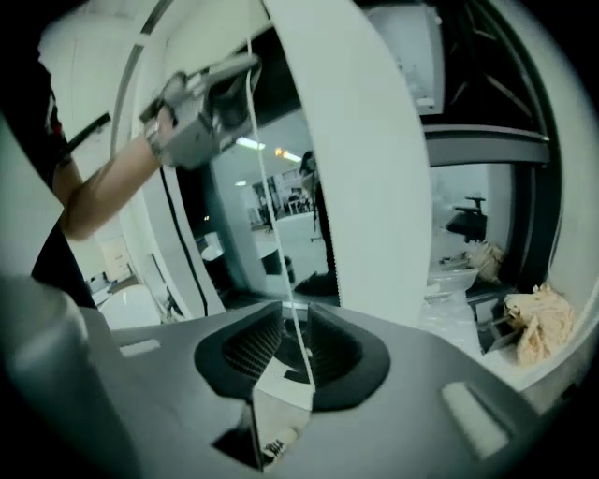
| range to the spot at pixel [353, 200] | 0.114 m. |
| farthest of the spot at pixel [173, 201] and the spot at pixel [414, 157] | The spot at pixel [173, 201]. |
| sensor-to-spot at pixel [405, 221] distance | 0.102 m. |
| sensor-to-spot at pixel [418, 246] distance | 0.104 m. |
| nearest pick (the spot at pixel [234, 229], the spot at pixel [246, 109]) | The spot at pixel [246, 109]. |
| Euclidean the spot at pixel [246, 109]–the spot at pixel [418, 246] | 0.279 m. |
